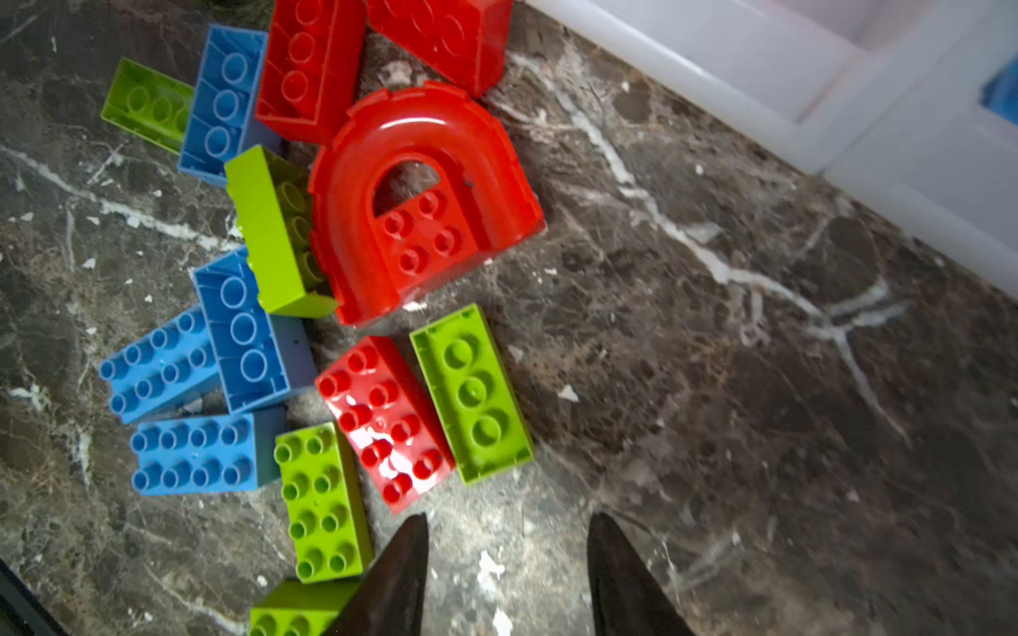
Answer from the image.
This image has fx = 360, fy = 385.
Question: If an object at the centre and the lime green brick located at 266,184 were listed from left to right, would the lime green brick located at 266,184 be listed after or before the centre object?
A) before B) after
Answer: A

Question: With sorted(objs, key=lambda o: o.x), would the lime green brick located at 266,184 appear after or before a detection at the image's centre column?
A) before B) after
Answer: A

